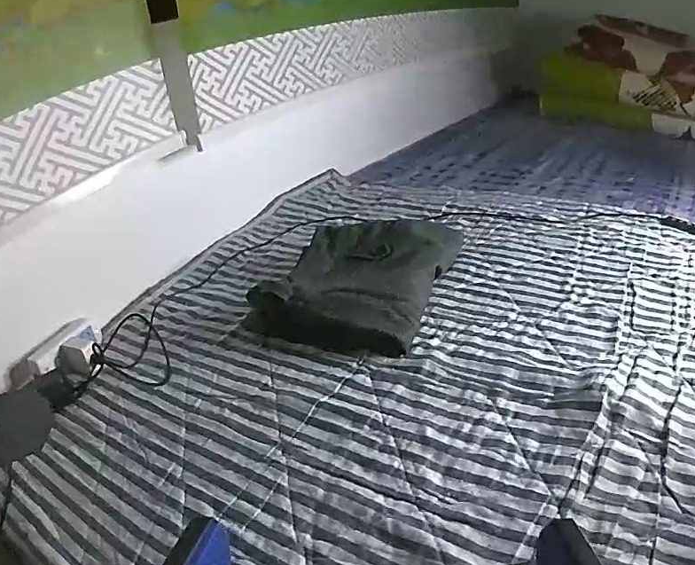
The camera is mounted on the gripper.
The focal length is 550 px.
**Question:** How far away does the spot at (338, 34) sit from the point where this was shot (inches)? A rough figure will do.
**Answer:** roughly 40 in

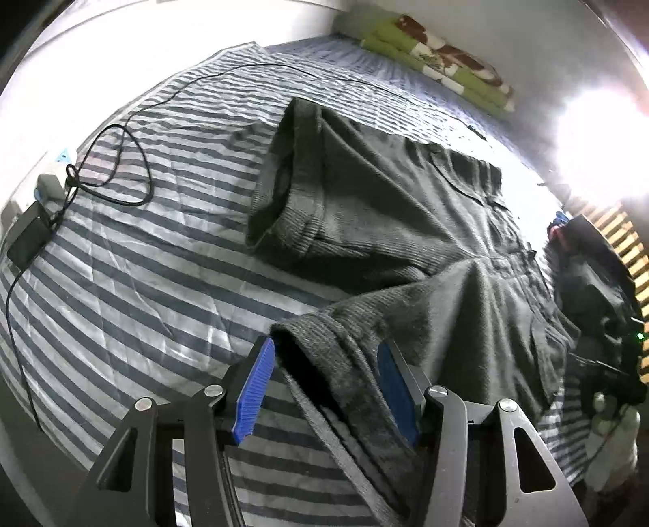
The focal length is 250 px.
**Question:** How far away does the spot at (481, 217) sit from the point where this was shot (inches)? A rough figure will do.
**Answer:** roughly 12 in

